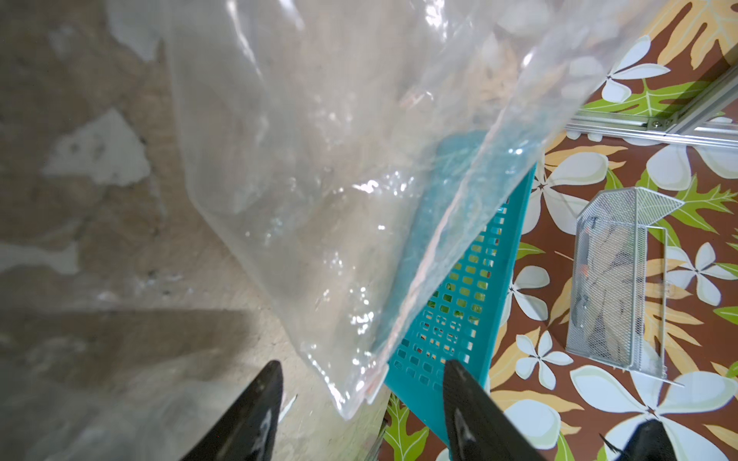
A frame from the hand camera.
| the blue basket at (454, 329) left/right of gripper | Right. |
| the blue basket forward distance from tips along the gripper's axis | 0.11m. |
